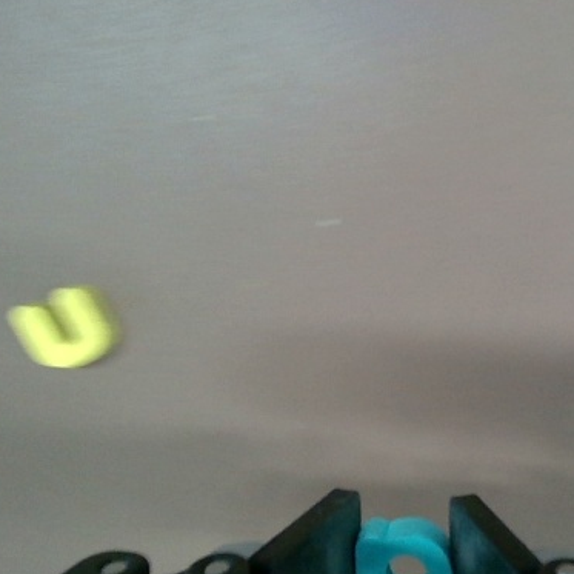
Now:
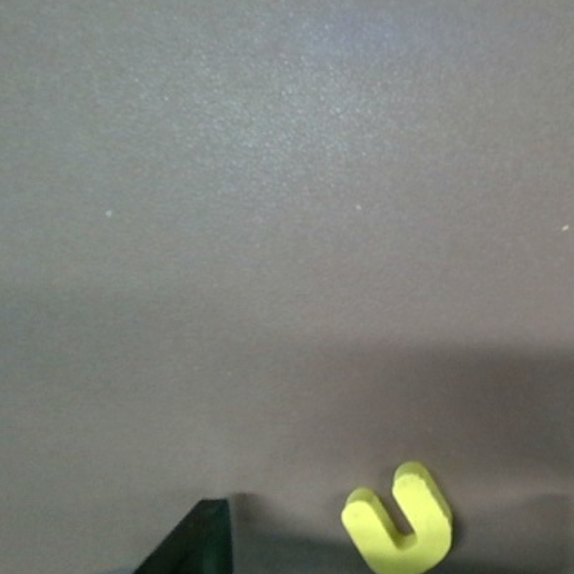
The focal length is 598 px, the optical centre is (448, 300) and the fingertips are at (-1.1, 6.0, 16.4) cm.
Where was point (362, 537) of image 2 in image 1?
[24, 328]
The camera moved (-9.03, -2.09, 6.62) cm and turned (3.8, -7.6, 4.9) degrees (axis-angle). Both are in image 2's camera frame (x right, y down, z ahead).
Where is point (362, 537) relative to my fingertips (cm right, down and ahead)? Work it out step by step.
In image 1: (24, 328)
Lens distortion: small
With the camera's turn undone = (24, 328) rotated by (-3.8, 7.6, -4.9) degrees = (136, 395)
Shift in x = 136 - 362 = -226 px
Pixels from centre = 136 - 448 = -312 px
Depth = (focal length * move right - pixels from centre * move ahead) / shift = (598 * (-9.03) - (-312) * 6.62) / (-226) = (-5399.94 - (-2065.44)) / (-226) = -3334.5 / (-226) = 14.8 cm
Right of the camera = (x - centre x) * depth / focal length = (362 - 448) * 14.8 / 598 = -2.1 cm
Down from the camera = (y - centre y) * depth / focal length = (537 - 300) * 14.8 / 598 = 5.9 cm
From the fingertips = (right, down, depth) - fingertips = (-2.1, 5.9, 14.8) - (-1.1, 6.0, 16.4) = (-1.0, -0.1, -1.6) cm
If I closed now, would that point be between the fingertips? yes
